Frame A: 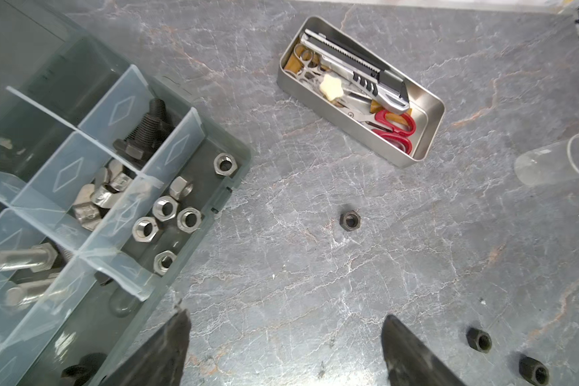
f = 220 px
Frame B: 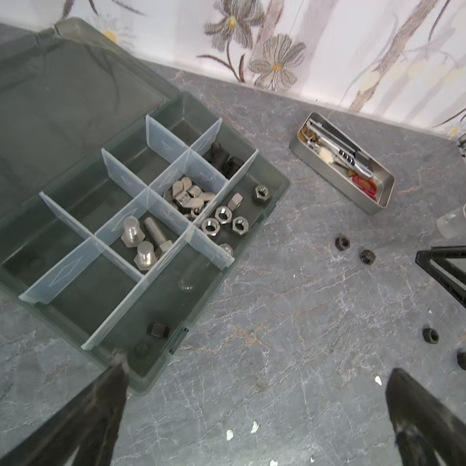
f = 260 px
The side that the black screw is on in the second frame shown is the right.
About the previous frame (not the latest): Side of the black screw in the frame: left.
